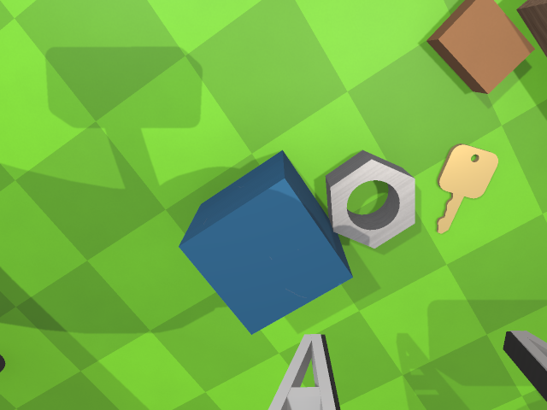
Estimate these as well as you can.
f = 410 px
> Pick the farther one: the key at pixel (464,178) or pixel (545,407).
pixel (545,407)
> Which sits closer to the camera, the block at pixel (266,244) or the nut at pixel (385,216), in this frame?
block
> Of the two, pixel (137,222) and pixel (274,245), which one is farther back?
pixel (137,222)
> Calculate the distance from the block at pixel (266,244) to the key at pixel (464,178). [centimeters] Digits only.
11.0
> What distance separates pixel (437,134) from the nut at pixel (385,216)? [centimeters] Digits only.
4.7
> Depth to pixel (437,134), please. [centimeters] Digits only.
19.8
